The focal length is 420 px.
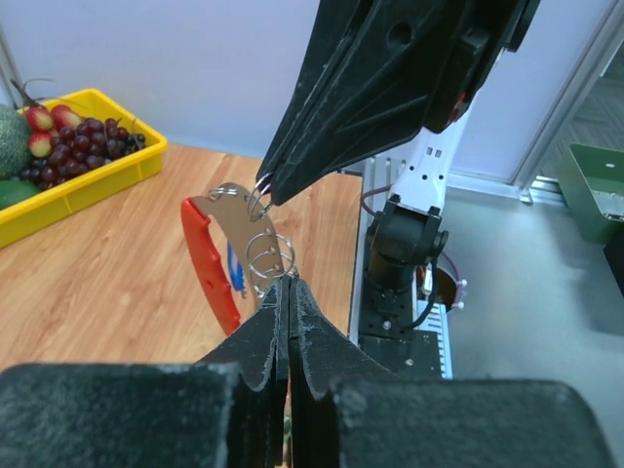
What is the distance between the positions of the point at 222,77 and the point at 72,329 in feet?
1.629

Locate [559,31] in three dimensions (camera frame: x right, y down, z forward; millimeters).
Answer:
(365, -299, 637)

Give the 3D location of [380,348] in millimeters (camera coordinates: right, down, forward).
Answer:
(86, 144, 533)

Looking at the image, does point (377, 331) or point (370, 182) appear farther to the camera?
point (370, 182)

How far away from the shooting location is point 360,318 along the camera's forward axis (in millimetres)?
560

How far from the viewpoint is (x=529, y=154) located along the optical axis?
777 millimetres

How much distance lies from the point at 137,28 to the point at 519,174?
0.740 meters

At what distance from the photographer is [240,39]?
2.327ft

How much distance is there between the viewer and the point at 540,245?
71.3 centimetres

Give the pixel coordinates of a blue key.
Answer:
(234, 271)

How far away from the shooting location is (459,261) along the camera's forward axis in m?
0.664

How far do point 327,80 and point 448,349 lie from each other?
0.469m

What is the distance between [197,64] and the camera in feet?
2.460

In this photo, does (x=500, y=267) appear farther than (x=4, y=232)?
Yes

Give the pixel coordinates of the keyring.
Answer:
(208, 259)

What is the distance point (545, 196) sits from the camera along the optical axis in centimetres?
80.9

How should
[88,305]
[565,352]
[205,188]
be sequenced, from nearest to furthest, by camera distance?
[88,305] < [565,352] < [205,188]

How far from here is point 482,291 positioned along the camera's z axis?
0.627m

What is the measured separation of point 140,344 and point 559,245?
667 millimetres
